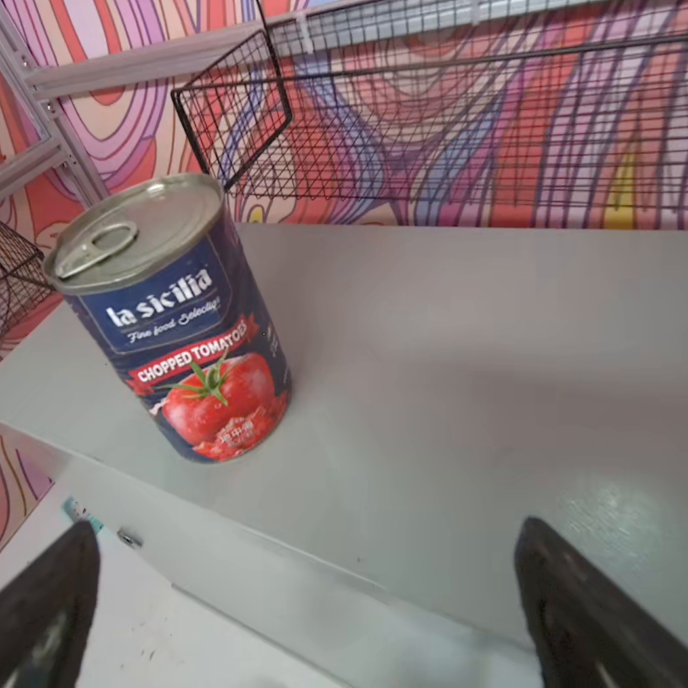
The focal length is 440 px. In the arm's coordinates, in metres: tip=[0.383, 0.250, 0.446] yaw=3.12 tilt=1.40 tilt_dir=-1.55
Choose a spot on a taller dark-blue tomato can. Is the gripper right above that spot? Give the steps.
Taller dark-blue tomato can: at (148, 268)
Where the gripper would land: (361, 668)
Offset right in the image ≈ -0.046 m
Offset up in the image ≈ 0.081 m
Image right, in the arm's axes = (cos(yaw), sin(yaw)) = (cos(3.12), sin(3.12)) = (-1.000, 0.022)
Image up, in the arm's axes = (-sin(yaw), cos(yaw)) = (-0.022, -1.000)
Move = offset right · image right + offset up · image up = -0.046 · (-1.000, 0.022) + 0.081 · (-0.022, -1.000) = (0.044, -0.082) m
Target = tip + move = (0.383, 0.250) + (0.044, -0.082) = (0.427, 0.168) m
Length of the move = √(0.044² + (-0.082)²) = 0.093 m
Lined up (within 0.02 m)? 0.093 ≥ 0.02, so no
